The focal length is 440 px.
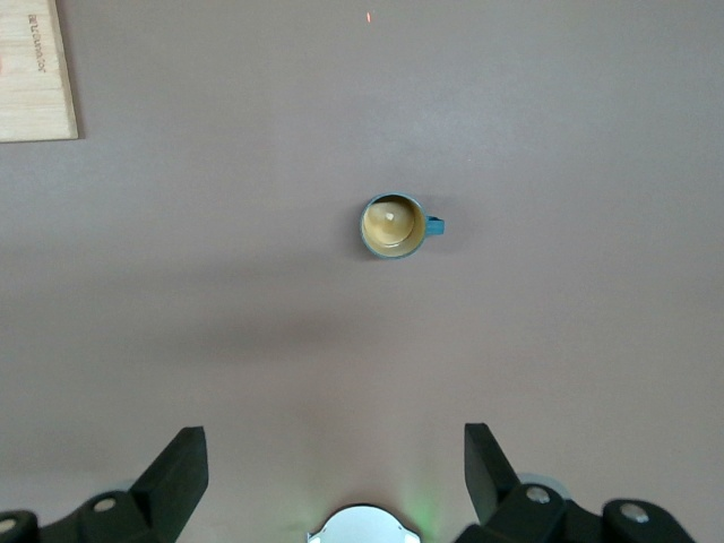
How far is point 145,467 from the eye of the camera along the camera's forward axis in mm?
719

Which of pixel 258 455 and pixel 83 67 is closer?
pixel 83 67

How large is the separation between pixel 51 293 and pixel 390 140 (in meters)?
0.56

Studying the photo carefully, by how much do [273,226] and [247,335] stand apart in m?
0.17

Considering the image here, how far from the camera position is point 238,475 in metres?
0.72

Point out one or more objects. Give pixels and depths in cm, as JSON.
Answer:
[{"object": "cup", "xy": [393, 225], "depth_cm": 61.9}]

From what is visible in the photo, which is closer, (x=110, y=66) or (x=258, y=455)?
(x=110, y=66)

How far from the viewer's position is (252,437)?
70.3 centimetres

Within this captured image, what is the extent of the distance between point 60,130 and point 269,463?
0.58m

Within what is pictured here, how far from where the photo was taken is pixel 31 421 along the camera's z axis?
0.71 meters

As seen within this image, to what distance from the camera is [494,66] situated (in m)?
0.58

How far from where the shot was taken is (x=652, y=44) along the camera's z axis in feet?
1.87

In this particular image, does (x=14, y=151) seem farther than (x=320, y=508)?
No

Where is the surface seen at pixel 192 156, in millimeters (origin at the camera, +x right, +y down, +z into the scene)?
(-242, -164, 614)

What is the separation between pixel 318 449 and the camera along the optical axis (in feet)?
2.31

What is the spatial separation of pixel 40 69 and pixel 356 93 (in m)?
0.43

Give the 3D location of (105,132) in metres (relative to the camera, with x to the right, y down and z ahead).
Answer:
(-0.365, -0.198, 0.611)

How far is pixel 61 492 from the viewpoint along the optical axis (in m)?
0.73
